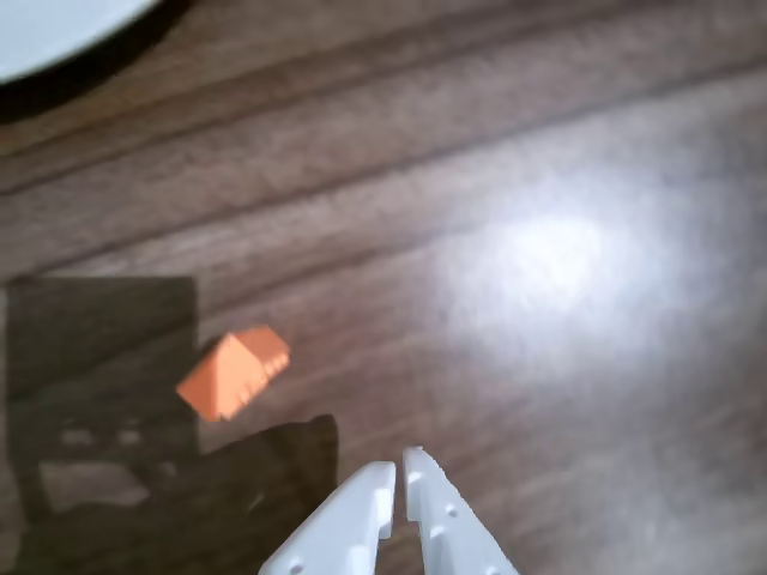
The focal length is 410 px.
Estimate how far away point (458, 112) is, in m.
0.13
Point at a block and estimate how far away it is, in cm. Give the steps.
Pixel: (246, 359)
Opposite edges: (213, 350), (257, 394)
Size in the image = sqrt((257 - 213)**2 + (394 - 350)**2) = 62 px
Physical size ~ 1.3 cm
Distance from the camera = focal length * physical size / size in the image = 410 * 1.3 / 62 = 8.6 cm
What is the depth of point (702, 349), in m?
0.12
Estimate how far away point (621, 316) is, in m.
0.12
